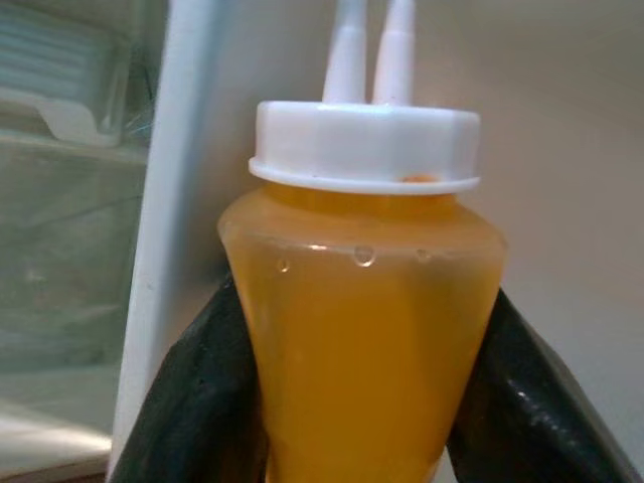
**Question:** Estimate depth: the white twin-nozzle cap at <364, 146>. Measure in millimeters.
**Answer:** 57 millimeters

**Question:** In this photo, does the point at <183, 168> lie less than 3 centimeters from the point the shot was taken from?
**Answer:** No

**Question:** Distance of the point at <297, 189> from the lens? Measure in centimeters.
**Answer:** 6.1 centimeters

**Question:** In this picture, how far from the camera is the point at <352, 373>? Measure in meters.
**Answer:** 0.058 meters

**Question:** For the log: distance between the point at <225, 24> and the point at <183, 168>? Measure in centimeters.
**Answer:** 2.4 centimeters

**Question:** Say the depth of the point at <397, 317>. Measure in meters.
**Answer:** 0.056 meters

